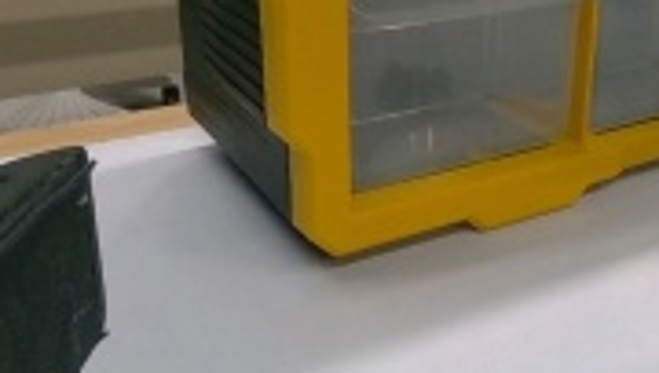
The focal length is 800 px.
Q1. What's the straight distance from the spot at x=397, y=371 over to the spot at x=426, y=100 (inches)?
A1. 4.3 inches

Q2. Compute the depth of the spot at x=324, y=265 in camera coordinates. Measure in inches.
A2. 12.2 inches

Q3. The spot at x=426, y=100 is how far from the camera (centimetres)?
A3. 31.1 centimetres

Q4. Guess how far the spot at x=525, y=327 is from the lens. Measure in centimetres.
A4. 26.9 centimetres

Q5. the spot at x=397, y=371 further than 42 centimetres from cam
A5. No

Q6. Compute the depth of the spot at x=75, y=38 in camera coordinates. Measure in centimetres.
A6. 135.7 centimetres

